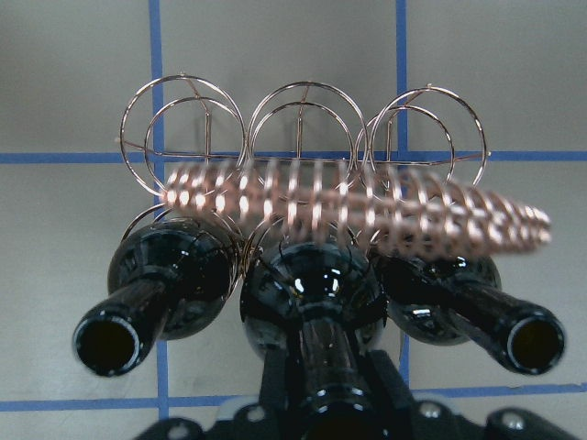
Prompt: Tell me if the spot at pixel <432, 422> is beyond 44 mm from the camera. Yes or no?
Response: Yes

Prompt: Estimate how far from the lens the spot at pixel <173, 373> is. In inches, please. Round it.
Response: 16 in

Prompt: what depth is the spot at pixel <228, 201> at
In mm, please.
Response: 222 mm

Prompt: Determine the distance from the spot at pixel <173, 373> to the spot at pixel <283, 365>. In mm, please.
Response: 304 mm

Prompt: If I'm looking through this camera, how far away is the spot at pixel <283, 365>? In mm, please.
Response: 144 mm

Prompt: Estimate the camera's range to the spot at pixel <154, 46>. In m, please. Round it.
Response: 0.39 m

